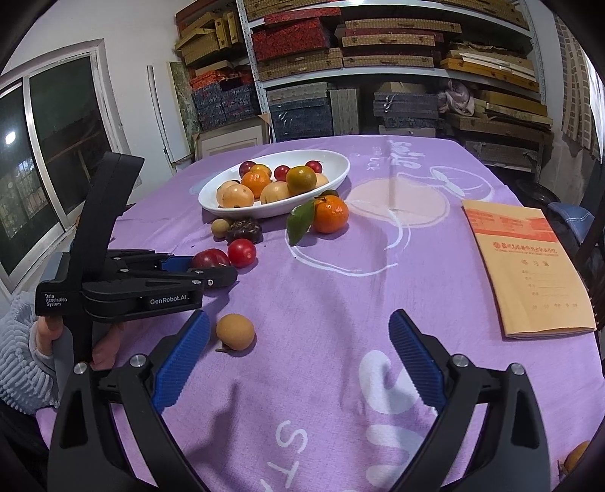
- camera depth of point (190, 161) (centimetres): 158.7
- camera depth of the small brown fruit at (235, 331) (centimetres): 15.5
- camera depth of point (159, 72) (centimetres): 106.7
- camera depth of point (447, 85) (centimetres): 89.9
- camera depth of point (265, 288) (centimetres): 21.4
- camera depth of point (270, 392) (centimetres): 13.4
